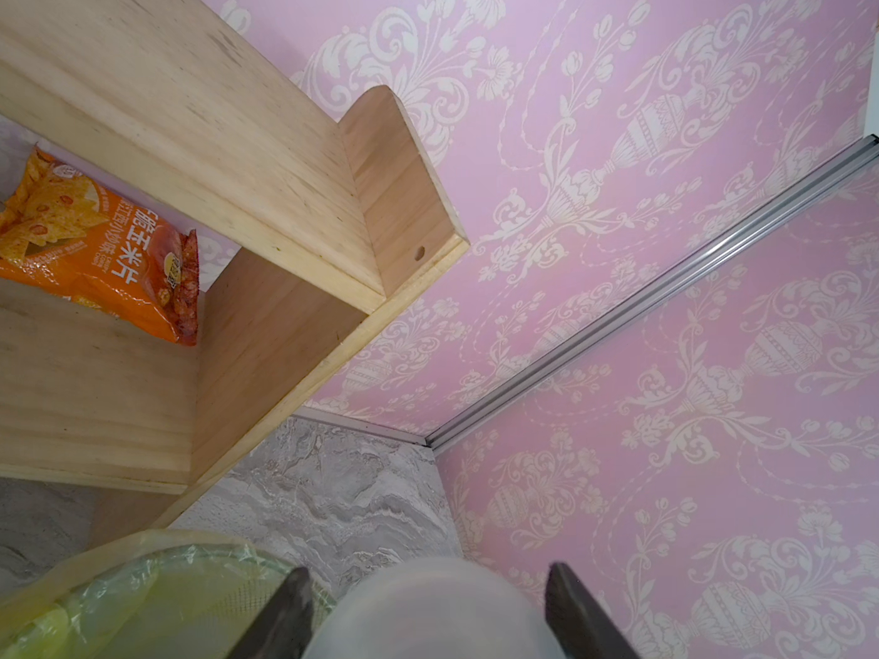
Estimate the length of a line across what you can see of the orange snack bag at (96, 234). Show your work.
Real size ≈ 9.0 cm
Edge pixels: (72, 301), (112, 192)
Size in the image = √((112 − 72)² + (301 − 192)²) = 116 px
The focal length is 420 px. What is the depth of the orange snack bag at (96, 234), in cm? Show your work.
Depth = focal length × real size / size in the image = 420 × 9.0 / 116 = 32.6 cm
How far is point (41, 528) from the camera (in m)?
0.40
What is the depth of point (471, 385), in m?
0.91
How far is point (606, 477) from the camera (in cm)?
79.2
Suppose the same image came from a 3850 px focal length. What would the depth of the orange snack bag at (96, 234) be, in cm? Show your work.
Depth = focal length × real size / size in the image = 3850 × 9.0 / 116 = 298.7 cm
